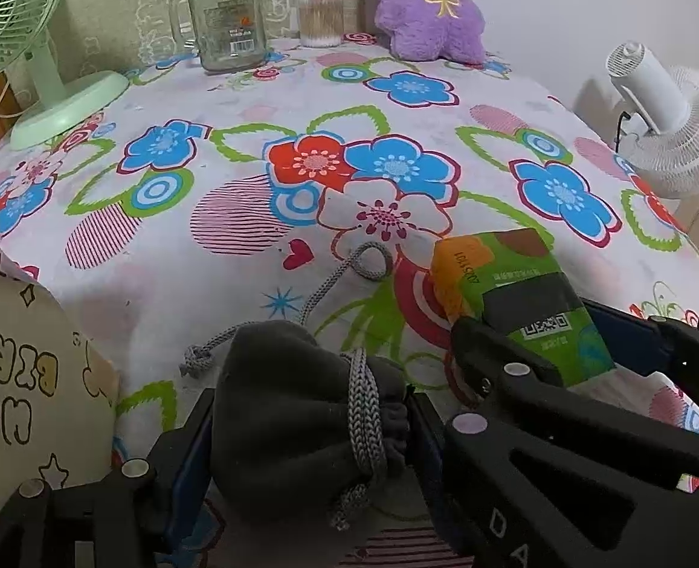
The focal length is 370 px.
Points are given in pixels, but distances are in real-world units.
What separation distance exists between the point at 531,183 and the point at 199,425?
0.227 metres

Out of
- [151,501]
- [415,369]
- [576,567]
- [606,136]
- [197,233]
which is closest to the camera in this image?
[576,567]

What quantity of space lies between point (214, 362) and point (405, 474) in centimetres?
8.2

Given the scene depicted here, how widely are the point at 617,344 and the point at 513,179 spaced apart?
136 millimetres

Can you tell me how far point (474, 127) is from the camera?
258 mm

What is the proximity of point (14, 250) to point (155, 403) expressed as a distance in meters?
0.178

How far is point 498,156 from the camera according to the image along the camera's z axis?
9.15 inches

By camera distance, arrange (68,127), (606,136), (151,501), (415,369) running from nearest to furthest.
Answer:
(151,501), (415,369), (68,127), (606,136)

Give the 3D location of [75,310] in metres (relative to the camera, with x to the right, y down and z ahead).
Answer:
(-0.135, 0.012, 0.147)

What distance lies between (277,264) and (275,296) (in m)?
0.018

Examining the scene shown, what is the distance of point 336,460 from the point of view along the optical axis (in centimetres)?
8.5

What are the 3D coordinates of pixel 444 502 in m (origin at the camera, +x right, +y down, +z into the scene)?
(0.022, 0.046, 0.068)

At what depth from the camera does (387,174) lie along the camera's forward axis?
211 mm

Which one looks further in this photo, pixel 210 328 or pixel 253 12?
pixel 253 12

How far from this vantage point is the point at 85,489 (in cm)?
5.8

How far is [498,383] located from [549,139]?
25.9cm

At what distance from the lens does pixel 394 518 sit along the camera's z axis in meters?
0.102

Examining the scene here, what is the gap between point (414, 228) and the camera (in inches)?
7.18

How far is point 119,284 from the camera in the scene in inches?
6.23

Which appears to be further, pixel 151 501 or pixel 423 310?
pixel 423 310

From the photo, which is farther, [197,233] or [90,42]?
[90,42]

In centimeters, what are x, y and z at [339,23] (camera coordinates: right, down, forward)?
(-0.3, -32.7, 38.3)

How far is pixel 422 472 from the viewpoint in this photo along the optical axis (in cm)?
8.6
